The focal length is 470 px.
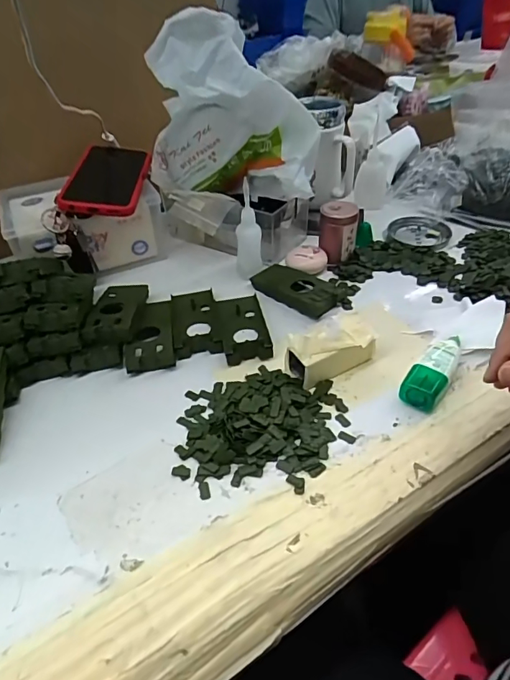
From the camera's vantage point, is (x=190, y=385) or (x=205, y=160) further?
(x=205, y=160)

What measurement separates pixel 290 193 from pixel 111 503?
0.391 meters

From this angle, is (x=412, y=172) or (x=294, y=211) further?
(x=412, y=172)

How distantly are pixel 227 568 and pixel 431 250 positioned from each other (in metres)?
0.446

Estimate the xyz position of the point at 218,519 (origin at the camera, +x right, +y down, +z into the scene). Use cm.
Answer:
(-2.6, 12.7, 33.0)

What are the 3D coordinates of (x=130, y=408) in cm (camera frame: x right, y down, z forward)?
(-11.1, 6.1, 41.6)

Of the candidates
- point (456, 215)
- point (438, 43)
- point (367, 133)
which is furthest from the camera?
point (438, 43)

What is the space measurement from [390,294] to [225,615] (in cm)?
36.8

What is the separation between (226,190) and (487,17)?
95.7cm

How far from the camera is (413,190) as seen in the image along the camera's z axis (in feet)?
2.200

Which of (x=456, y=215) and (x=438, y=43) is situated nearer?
(x=456, y=215)

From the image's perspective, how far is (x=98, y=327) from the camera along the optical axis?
44.4cm

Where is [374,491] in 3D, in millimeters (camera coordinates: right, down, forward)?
(87, 110, 341)

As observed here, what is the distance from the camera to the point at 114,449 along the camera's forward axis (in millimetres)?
382

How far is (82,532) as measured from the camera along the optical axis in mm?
329

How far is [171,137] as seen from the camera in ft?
1.727

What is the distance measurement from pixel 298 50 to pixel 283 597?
0.776 meters

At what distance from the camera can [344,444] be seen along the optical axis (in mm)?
373

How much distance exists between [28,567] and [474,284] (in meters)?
0.493

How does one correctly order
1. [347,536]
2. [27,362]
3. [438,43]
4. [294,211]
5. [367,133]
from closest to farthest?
[347,536], [27,362], [294,211], [367,133], [438,43]

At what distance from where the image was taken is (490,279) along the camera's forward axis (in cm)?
51.4

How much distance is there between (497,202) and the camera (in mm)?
620

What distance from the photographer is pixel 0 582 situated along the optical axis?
307 mm
